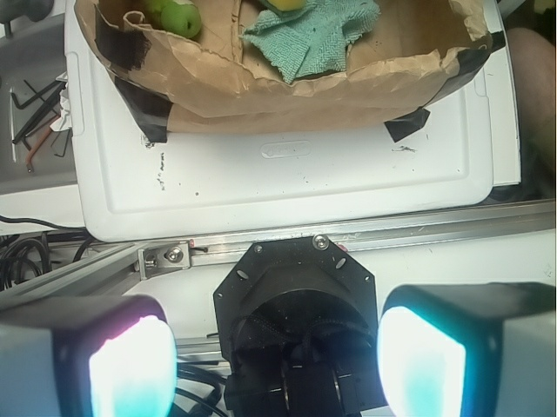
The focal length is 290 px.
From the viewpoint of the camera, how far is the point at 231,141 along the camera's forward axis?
0.280m

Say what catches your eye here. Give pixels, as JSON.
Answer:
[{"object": "black motor housing", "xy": [296, 322]}, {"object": "brown paper bag", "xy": [287, 87]}, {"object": "white tray", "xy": [287, 174]}, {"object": "aluminium rail", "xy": [418, 229]}]
